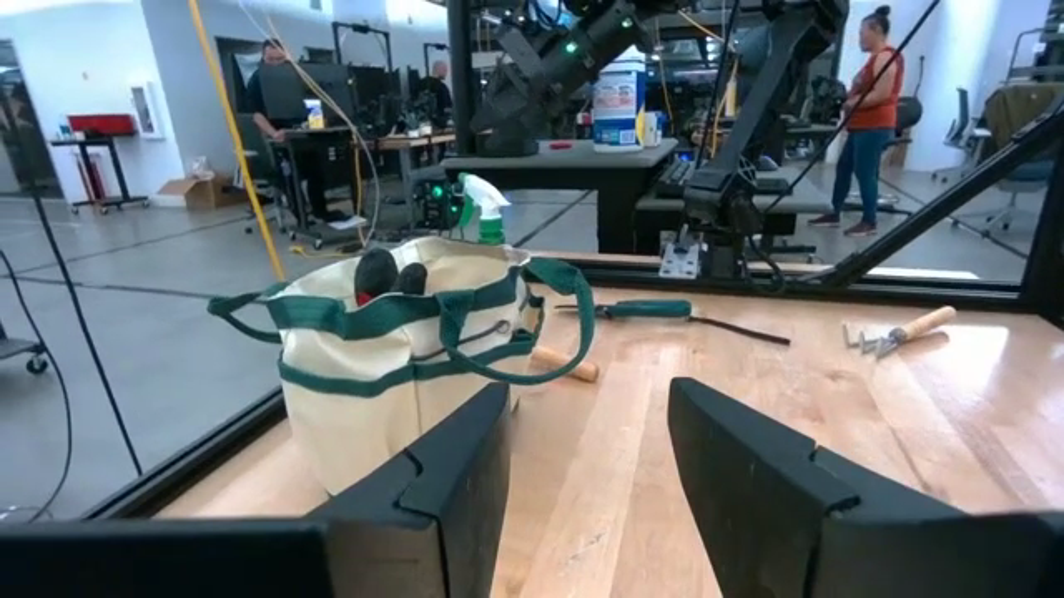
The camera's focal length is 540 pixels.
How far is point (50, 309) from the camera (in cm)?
319.6
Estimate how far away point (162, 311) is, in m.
3.14
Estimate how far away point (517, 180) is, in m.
1.11
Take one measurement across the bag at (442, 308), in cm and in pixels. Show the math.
True size ≈ 19.3 cm
Endpoints: (282, 392), (537, 259)
Size in the image = √((537 − 282)² + (392 − 259)²) = 288 px
